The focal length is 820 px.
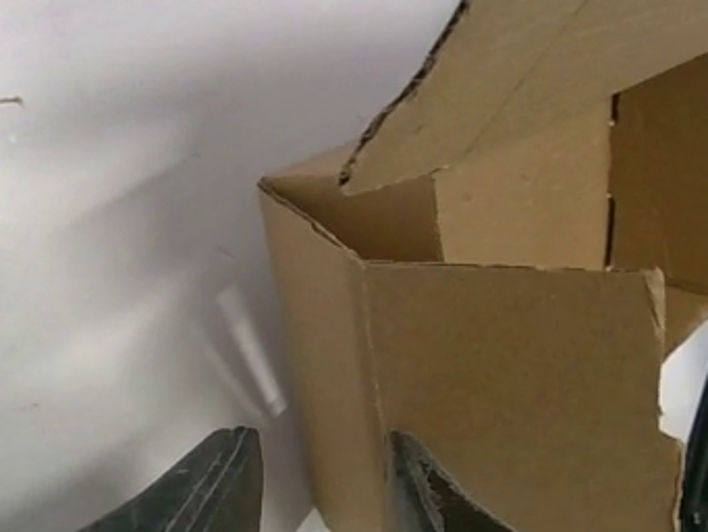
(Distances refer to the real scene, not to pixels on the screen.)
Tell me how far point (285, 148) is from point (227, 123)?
2.2cm

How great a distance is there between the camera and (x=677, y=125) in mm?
289

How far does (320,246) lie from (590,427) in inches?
2.42

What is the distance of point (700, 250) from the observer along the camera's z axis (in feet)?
0.977

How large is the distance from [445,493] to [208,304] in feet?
0.363

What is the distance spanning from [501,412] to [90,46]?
12.6 centimetres

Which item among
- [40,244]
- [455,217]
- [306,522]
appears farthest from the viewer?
[455,217]

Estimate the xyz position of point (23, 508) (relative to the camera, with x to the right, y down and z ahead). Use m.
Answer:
(-0.065, 0.047, 0.153)

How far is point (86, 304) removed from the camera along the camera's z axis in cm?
17.6

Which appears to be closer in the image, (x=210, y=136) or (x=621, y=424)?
(x=621, y=424)

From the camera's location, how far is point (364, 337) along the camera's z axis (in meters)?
0.152

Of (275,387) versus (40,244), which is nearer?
(40,244)

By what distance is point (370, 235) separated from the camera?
0.163 metres

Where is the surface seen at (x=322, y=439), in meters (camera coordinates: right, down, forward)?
(-0.008, 0.043, 0.197)

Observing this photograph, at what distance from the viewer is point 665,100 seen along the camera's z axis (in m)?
0.288

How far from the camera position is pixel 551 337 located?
14.4 centimetres

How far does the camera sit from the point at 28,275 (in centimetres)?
16.7

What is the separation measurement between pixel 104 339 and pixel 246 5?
11.3cm

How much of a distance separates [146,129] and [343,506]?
0.339 feet

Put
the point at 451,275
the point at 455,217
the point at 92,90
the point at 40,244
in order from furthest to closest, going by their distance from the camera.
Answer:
the point at 455,217, the point at 92,90, the point at 40,244, the point at 451,275

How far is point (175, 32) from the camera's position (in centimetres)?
21.6

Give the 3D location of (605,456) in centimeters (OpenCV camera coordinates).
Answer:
(4.7, 3.5, 14.8)

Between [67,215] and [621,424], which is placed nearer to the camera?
[621,424]
